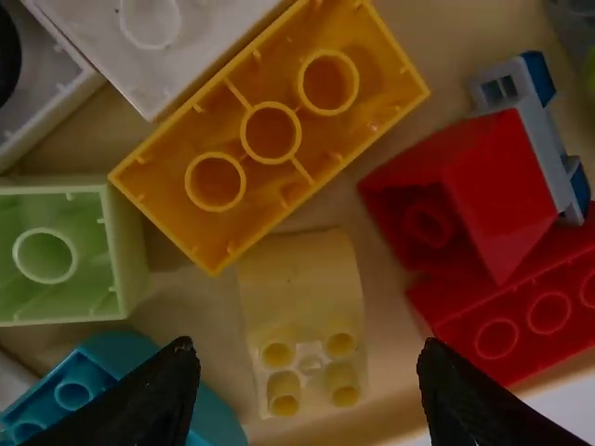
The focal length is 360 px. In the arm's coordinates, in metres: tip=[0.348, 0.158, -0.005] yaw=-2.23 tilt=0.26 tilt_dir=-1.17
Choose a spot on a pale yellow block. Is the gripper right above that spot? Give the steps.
Pale yellow block: pixel (302, 317)
Where the gripper would land: (305, 352)
Offset right in the image ≈ -0.001 m
Offset up in the image ≈ 0.009 m
Image right, in the arm's axes = (cos(yaw), sin(yaw)) = (cos(-2.23), sin(-2.23)) = (-0.612, -0.790)
Image up, in the arm's axes = (-sin(yaw), cos(yaw)) = (0.790, -0.612)
Move = offset right * image right + offset up * image up = -0.001 * (-0.612, -0.790) + 0.009 * (0.790, -0.612) = (0.008, -0.005) m
New position = tip + move = (0.348, 0.158) + (0.008, -0.005) = (0.356, 0.153) m
Distance to move = sqrt(0.008^2 + (-0.005)^2) = 0.009 m
Lined up (within 0.02 m)? 0.009 < 0.02, so yes
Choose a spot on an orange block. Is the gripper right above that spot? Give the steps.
Orange block: pixel (271, 133)
Where the gripper would land: (305, 352)
Offset right in the image ≈ -0.008 m
Offset up in the image ≈ 0.057 m
Image right, in the arm's axes = (cos(yaw), sin(yaw)) = (cos(-2.23), sin(-2.23)) = (-0.612, -0.790)
Image up, in the arm's axes = (-sin(yaw), cos(yaw)) = (0.790, -0.612)
Move = offset right * image right + offset up * image up = -0.008 * (-0.612, -0.790) + 0.057 * (0.790, -0.612) = (0.050, -0.029) m
New position = tip + move = (0.348, 0.158) + (0.050, -0.029) = (0.398, 0.129) m
Distance to move = sqrt(0.050^2 + (-0.029)^2) = 0.058 m
Lined up (within 0.02 m)? 0.058 >= 0.02, so no
